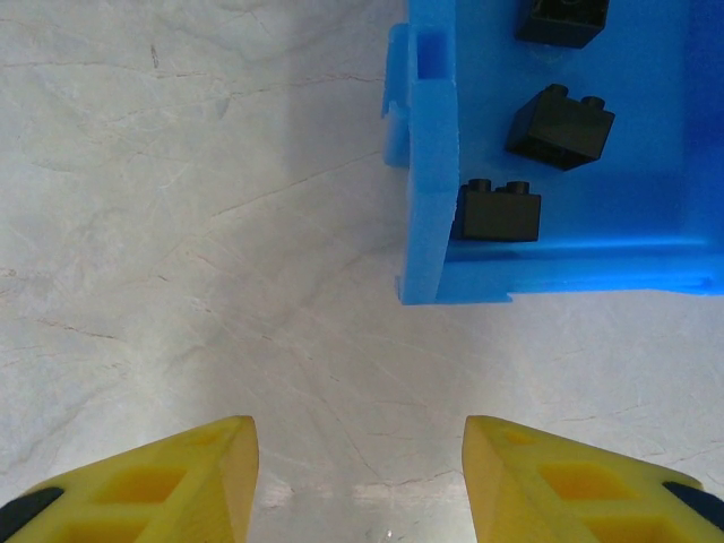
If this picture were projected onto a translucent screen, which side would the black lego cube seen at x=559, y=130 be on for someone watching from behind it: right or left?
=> left
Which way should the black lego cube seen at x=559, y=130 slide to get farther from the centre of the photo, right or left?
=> right
